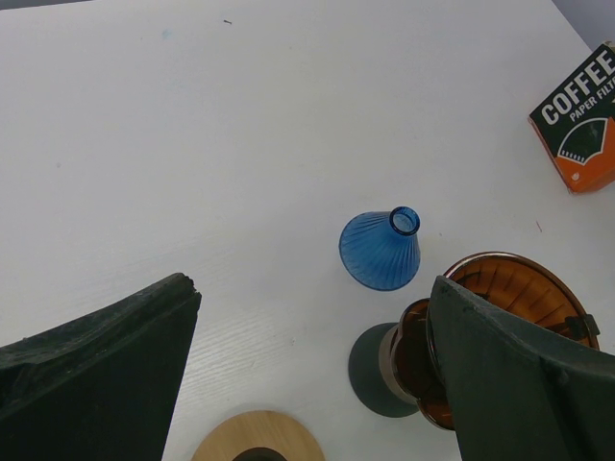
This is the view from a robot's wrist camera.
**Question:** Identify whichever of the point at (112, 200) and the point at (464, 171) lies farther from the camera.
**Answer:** the point at (464, 171)

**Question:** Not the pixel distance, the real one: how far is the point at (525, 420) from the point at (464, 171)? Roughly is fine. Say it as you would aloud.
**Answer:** fifty centimetres

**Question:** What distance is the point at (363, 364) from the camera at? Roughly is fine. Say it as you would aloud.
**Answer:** forty-one centimetres

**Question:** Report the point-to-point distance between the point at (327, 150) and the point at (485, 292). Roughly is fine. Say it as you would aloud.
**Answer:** thirty centimetres

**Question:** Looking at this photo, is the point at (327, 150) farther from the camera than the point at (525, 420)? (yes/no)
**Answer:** yes

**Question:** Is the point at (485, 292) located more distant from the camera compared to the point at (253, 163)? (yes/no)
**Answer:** no

